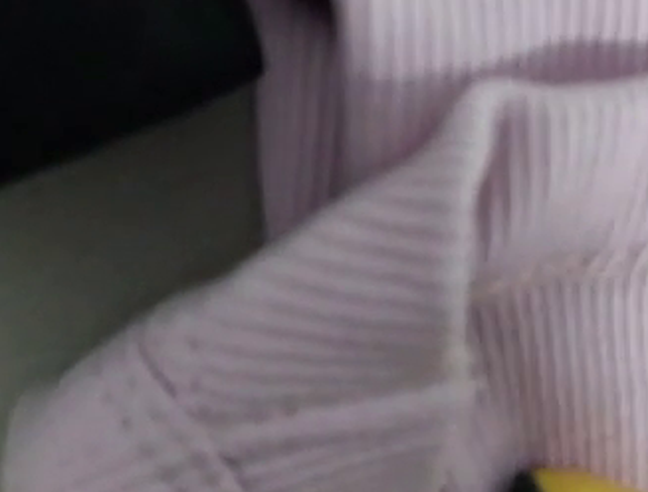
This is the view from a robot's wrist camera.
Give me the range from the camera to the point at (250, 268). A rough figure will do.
7 cm
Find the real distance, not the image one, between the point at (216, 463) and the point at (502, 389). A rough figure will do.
3 cm
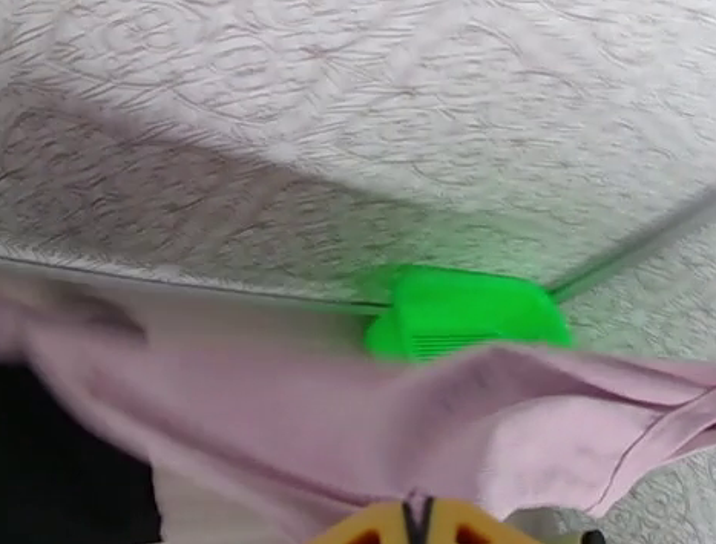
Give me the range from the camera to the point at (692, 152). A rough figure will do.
68 cm
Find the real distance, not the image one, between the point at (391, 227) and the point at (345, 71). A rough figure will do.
25 cm
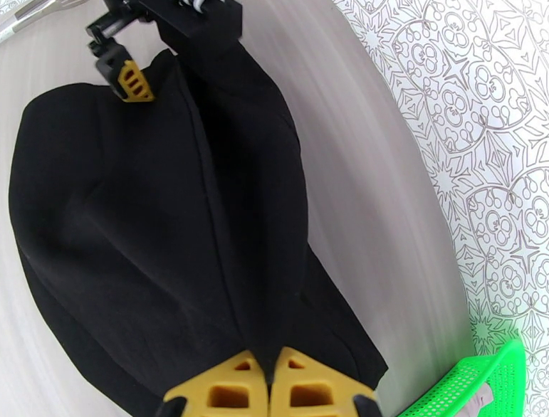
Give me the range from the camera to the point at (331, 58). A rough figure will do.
36 cm
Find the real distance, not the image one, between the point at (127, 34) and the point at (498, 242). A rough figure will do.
55 cm
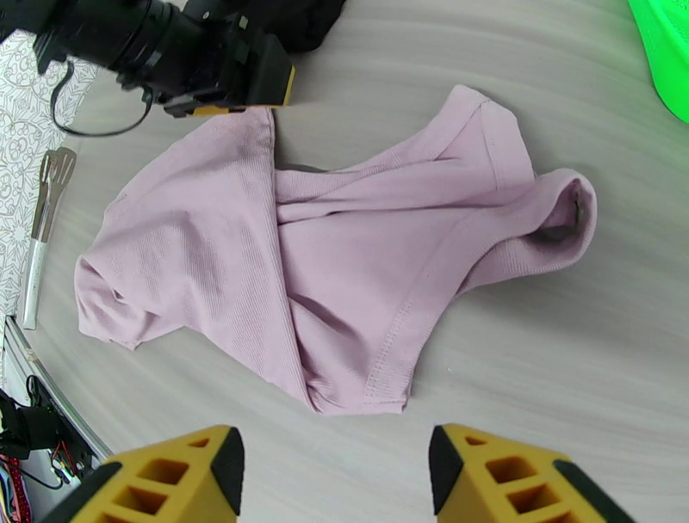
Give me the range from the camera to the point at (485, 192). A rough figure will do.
22 cm
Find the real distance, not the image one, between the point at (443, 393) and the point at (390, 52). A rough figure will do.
27 cm
